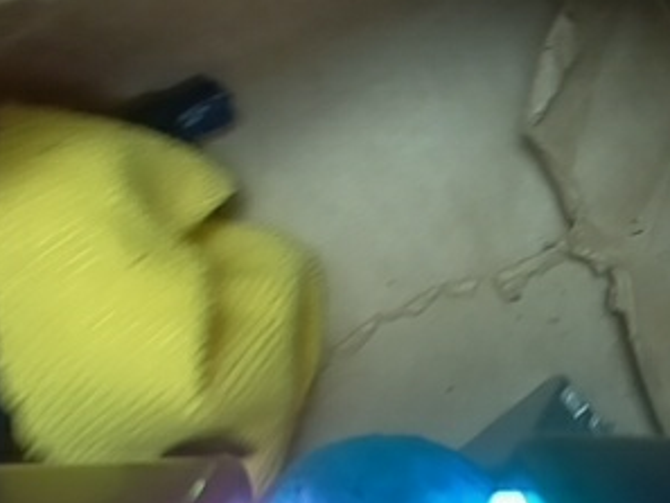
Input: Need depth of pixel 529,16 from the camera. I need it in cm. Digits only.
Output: 21.3
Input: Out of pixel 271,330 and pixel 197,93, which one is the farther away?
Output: pixel 197,93
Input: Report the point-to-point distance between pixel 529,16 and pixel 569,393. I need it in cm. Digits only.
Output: 10.8
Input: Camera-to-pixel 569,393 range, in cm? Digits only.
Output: 20.5
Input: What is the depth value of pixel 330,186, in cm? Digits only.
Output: 21.6
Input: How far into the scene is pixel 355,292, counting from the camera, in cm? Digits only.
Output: 21.2
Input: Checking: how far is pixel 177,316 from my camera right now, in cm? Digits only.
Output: 13.4
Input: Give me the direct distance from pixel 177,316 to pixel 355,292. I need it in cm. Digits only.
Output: 8.5
